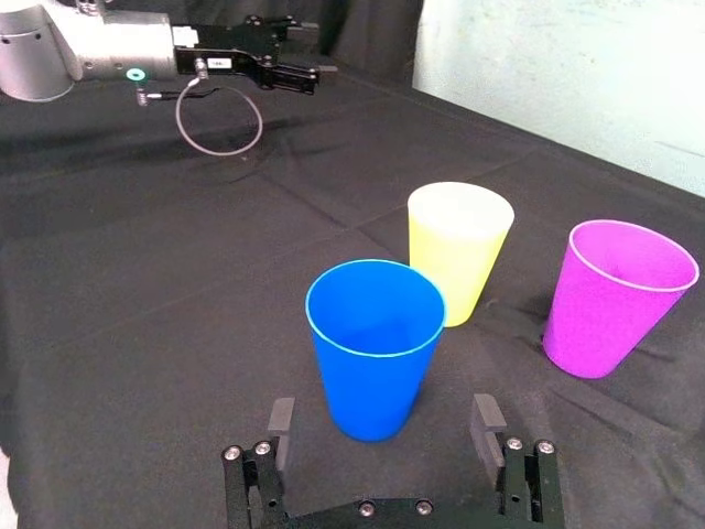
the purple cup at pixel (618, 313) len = 0.093m.
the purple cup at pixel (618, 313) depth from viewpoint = 0.224m.
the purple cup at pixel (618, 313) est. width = 0.059m.
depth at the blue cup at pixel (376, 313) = 0.236m.
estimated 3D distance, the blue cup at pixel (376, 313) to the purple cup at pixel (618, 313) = 0.126m.
